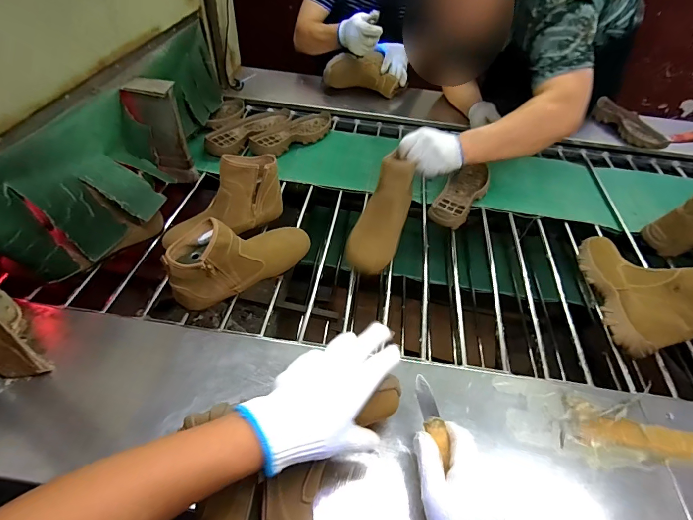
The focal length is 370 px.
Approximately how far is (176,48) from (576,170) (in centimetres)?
110.6

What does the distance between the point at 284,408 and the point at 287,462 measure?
0.162 ft

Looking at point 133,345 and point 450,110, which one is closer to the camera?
point 133,345

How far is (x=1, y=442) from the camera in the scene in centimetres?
45.8

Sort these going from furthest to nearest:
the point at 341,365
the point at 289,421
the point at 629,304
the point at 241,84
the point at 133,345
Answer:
the point at 241,84 → the point at 629,304 → the point at 133,345 → the point at 341,365 → the point at 289,421

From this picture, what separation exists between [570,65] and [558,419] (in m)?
0.670

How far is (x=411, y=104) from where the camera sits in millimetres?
1567

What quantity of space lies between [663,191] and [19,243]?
4.610 ft

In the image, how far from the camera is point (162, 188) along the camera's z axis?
2.802 ft

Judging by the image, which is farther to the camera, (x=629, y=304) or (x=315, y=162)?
(x=315, y=162)

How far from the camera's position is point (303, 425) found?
362 mm

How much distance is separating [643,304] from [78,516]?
81.3 centimetres

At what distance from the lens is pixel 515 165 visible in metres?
1.029

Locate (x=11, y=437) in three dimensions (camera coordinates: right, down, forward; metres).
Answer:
(-0.422, 0.223, 0.464)

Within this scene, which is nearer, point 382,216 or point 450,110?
point 382,216

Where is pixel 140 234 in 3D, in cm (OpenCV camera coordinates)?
(-39.6, -4.8, 70.7)

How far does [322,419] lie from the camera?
0.373m

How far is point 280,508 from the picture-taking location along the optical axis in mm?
394

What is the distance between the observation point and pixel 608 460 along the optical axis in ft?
1.628

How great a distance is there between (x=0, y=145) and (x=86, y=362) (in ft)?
1.072

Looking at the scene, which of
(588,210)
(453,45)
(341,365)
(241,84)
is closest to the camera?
(341,365)

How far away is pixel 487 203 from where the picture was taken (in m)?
0.905

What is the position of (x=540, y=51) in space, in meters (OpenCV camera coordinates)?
(0.408, -0.438, 0.772)
